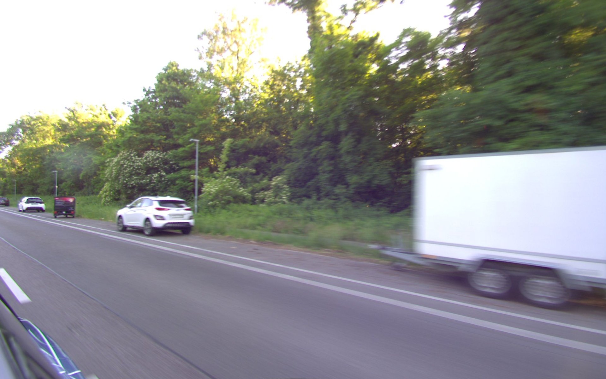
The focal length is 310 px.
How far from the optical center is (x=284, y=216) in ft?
54.8

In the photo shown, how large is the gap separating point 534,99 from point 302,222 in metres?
9.81

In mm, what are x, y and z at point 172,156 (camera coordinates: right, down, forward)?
(-10686, -2645, 26710)

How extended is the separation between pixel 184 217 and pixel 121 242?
8.68 feet

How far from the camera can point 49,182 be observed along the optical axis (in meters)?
58.1

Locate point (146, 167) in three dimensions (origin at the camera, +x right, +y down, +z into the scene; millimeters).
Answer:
(-12951, -1710, 26953)

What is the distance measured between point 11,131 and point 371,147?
98.5 m

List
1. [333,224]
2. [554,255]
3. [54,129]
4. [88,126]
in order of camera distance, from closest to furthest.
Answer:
[554,255] < [333,224] < [88,126] < [54,129]

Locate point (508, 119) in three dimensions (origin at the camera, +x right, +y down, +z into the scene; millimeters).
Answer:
(6174, -1976, 9260)

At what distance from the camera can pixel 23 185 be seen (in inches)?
3117

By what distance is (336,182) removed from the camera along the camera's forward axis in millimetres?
20202

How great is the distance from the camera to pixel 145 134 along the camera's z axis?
99.5 ft

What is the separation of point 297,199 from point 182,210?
29.3 feet

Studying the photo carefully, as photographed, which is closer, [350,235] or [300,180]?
[350,235]

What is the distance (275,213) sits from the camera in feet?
57.4

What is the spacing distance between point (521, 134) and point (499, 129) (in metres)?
1.02

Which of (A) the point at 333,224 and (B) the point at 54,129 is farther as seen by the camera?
(B) the point at 54,129

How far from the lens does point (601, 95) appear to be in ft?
30.4

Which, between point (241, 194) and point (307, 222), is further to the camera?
point (241, 194)

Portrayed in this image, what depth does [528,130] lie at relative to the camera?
30.3 ft

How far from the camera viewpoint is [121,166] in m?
27.4

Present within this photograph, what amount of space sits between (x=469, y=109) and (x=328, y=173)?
1174cm

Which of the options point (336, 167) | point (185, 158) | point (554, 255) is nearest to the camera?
point (554, 255)
